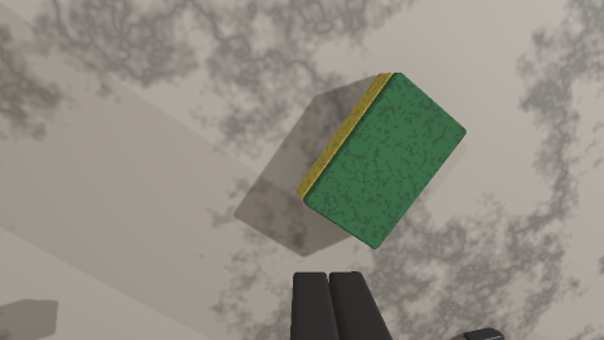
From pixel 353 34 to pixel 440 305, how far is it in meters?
0.199

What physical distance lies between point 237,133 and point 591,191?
257mm

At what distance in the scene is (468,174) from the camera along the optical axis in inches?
9.76

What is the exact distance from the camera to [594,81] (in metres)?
0.252

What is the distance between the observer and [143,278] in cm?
21.6

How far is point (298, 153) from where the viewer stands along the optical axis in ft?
0.721

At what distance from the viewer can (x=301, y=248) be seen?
0.769 feet

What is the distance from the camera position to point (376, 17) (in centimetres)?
21.2

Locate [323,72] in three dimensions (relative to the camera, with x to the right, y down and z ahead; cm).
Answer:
(1.2, -5.5, 21.2)

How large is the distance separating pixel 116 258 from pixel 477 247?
0.241m

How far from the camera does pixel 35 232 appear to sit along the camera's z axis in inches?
7.77

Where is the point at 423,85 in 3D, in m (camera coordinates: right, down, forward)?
(0.073, -0.051, 0.227)

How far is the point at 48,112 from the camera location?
7.33 inches

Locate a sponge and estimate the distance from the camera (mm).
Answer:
(380, 158), 203 mm

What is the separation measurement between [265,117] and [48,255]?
5.75 inches
